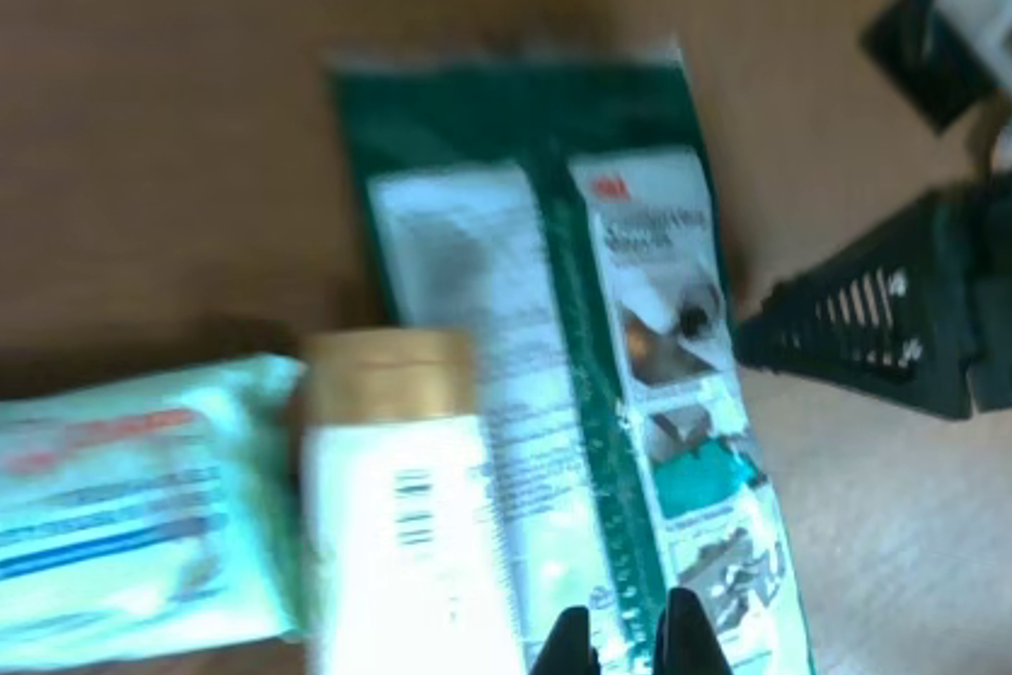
<question>How much does the gold cap measure along its longest side? Tell me briefly.</question>
<answer>Best guess, 46 millimetres.</answer>
<question>Please determine how far apart the packet near (61,526) and the gold cap near (391,376) are. Tell me briefly.</question>
<answer>approx 86 millimetres</answer>
